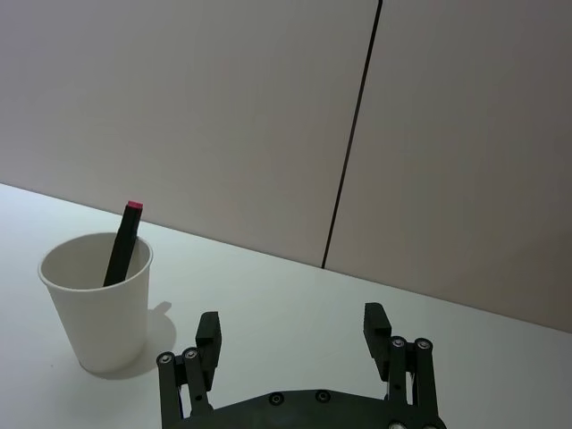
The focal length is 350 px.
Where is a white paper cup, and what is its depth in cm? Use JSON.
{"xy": [104, 319], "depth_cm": 29.4}
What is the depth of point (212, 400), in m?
0.331
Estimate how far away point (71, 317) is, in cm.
29.0
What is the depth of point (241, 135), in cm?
46.9
